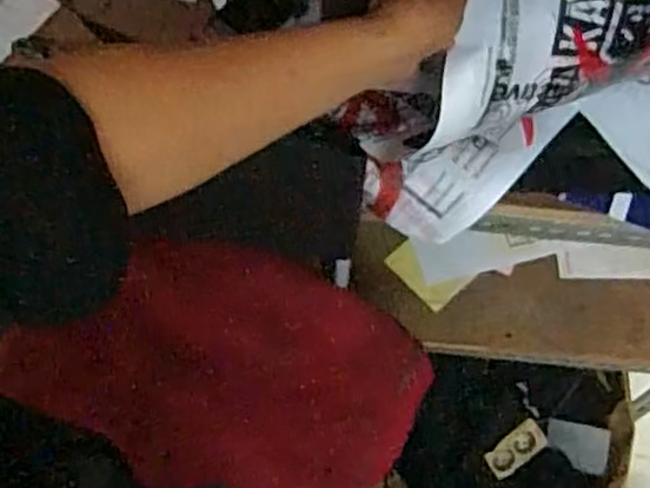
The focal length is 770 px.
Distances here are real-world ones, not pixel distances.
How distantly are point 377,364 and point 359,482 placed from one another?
0.128 meters

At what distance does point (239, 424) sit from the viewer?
777mm

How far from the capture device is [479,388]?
1365mm

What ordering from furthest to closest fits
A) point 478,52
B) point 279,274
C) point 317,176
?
point 279,274, point 317,176, point 478,52

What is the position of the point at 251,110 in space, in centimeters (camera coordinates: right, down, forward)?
(-4.6, -8.5, 48.7)

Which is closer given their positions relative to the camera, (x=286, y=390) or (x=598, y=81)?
(x=598, y=81)

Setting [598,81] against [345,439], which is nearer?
[598,81]

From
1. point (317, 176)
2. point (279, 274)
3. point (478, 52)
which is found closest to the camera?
point (478, 52)

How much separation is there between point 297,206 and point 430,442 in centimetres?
71.6

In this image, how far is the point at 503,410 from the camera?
1.339 metres

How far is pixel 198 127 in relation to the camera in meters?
0.465

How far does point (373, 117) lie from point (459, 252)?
425 millimetres

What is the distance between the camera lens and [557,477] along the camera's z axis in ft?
4.125

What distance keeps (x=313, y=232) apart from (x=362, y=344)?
147mm

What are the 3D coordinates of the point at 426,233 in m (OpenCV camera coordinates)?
(0.105, -0.010, 0.783)

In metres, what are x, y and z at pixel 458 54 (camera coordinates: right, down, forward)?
(0.107, -0.150, 0.606)

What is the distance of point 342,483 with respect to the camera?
31.08 inches

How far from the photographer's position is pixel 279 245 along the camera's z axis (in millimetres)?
809

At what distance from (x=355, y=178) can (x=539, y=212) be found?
0.621 ft

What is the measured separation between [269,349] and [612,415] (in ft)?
2.417

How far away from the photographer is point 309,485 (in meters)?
0.777

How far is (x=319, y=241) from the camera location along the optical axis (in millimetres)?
802

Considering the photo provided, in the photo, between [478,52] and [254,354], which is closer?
[478,52]
